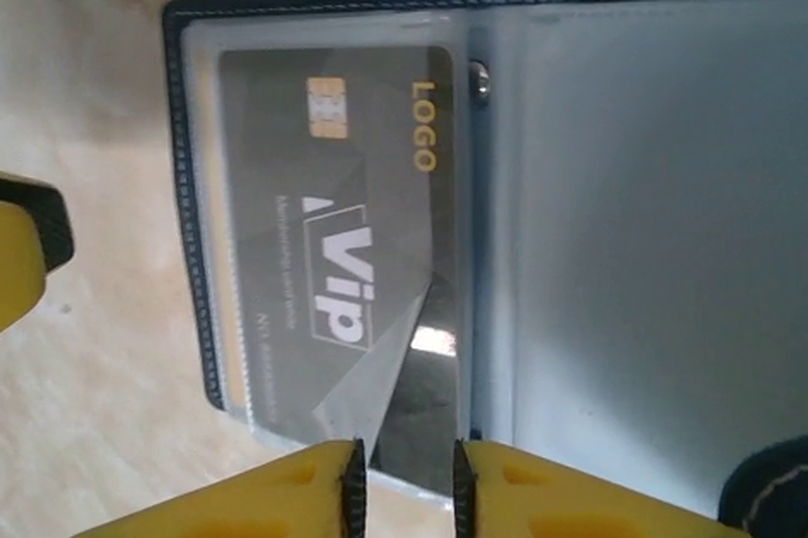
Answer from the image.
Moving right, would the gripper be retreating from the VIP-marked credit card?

Yes

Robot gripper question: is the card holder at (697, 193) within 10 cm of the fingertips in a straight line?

Yes

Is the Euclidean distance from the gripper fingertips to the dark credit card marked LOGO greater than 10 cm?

No

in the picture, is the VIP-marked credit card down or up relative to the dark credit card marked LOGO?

Up

